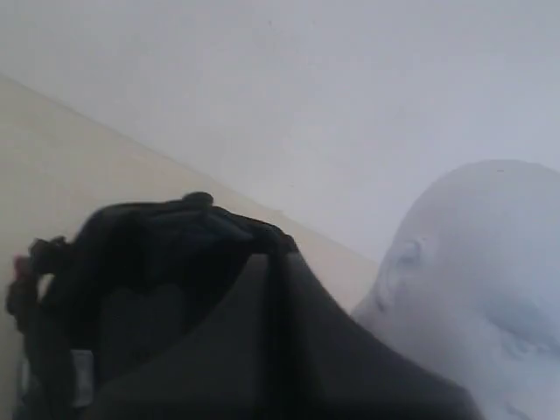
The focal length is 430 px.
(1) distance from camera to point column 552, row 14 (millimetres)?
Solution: 655mm
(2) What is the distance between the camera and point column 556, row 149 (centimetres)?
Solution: 79.6cm
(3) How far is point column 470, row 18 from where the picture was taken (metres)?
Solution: 0.655m
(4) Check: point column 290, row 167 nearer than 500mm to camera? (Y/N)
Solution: N
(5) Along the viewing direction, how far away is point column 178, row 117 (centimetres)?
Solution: 71.2cm
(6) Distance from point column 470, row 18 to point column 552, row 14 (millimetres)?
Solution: 125mm
